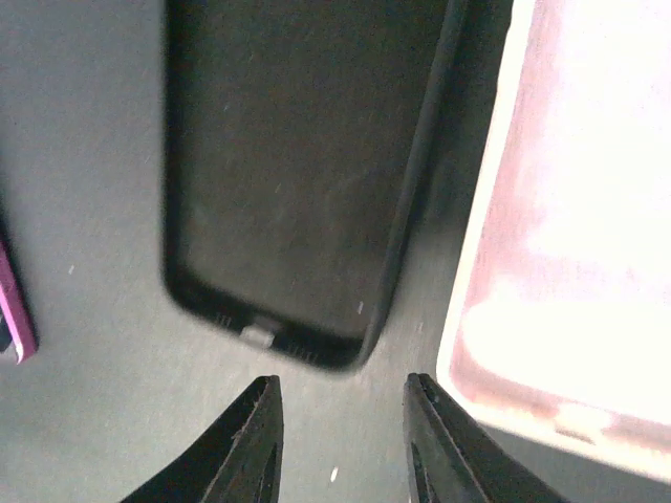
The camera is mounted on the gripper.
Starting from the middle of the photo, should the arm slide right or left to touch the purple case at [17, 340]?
left
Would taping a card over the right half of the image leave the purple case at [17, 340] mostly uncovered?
yes
